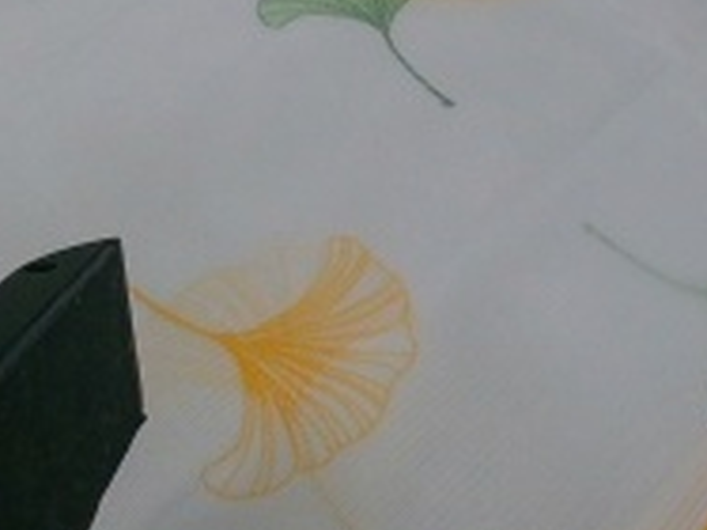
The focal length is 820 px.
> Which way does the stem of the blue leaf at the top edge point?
The leaf at the top edge is green, not blue, and its stem points down and to the right.
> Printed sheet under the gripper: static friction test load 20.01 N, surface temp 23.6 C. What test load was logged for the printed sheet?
The logged static friction test load was 20.01 N.
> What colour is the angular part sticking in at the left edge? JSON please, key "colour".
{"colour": "black"}
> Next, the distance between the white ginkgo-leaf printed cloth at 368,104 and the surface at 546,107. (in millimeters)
41 mm
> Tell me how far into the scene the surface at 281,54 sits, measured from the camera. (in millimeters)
185 mm
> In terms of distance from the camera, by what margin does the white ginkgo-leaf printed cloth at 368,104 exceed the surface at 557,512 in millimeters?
47 mm
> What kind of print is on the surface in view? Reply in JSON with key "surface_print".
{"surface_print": "ginkgo leaves"}
